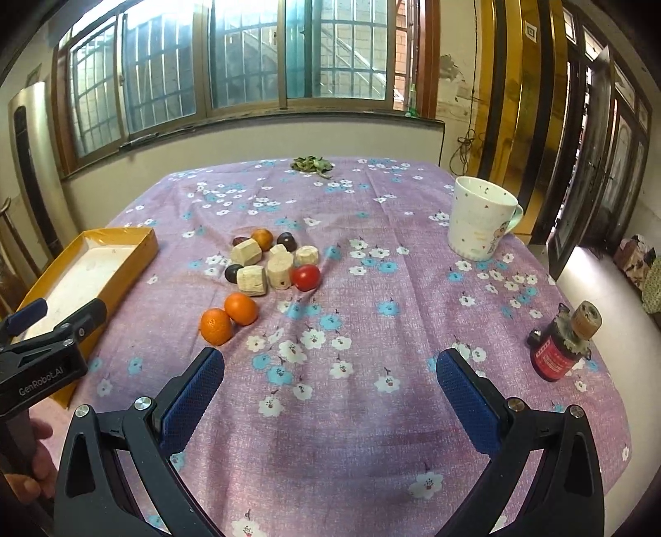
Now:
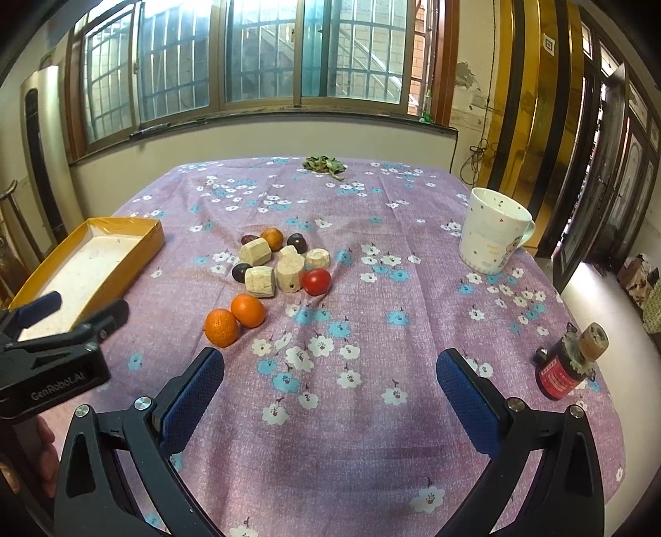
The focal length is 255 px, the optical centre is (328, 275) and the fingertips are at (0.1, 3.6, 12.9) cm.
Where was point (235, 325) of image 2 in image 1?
[229, 324]
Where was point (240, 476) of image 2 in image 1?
[240, 469]
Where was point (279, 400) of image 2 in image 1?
[274, 392]
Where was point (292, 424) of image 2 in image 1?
[287, 416]
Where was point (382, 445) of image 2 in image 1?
[377, 433]
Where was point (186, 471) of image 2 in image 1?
[187, 467]
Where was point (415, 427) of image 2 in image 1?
[409, 414]
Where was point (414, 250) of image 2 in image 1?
[402, 242]
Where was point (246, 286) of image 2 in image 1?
[238, 286]
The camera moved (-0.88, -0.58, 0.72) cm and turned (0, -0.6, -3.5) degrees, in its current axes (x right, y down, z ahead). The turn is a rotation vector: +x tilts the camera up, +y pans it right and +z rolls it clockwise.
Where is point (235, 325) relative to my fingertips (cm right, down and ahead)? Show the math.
Same point in image 1: (229, 324)
Lens distortion: small
Without the rotation = (229, 324) rotated by (0, 0.6, 3.5) degrees = (229, 318)
Parallax in y = 318 − 325 = -7 px, too small to triangulate
Estimated depth ≈ 21.9 cm
Right of the camera ≈ -8.5 cm
Down from the camera ≈ 4.6 cm
From the fingertips = (right, down, depth) − fingertips = (-8.5, 4.6, 21.9) − (0.1, 3.6, 12.9) = (-8.6, 1.0, 9.0) cm
Is that point where the fingertips would close? no
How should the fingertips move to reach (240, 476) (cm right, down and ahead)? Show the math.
Same point in image 1: (240, 469)
Lens distortion: too large to triangulate
Estimated depth ≈ 13.3 cm
Right of the camera ≈ -6.4 cm
Down from the camera ≈ 14.5 cm
From the fingertips = (right, down, depth) − fingertips = (-6.4, 14.5, 13.3) − (0.1, 3.6, 12.9) = (-6.5, 10.9, 0.4) cm
Is that point where the fingertips would close? no
